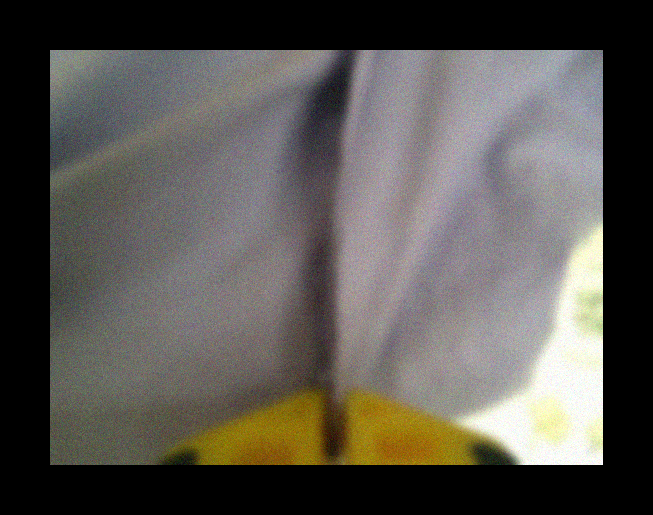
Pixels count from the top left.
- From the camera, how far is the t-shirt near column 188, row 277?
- Approximately 11.1 cm.
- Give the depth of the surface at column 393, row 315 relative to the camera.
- I'd estimate 11.4 cm.
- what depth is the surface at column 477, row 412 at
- 11.2 cm, roughly.
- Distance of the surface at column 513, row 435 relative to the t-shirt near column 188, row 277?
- approx 10.8 cm
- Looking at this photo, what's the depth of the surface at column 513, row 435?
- The depth is 11.3 cm.
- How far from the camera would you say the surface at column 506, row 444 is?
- That's 11.2 cm.
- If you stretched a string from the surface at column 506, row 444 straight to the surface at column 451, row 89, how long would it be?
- Roughly 11.6 cm.
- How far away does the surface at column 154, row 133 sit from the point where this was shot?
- Around 11.4 cm.
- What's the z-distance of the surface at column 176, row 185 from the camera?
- The depth is 11.4 cm.
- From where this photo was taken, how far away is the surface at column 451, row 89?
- The surface at column 451, row 89 sits about 13.0 cm away.
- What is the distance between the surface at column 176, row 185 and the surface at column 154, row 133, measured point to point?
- Around 1.7 cm, point to point.
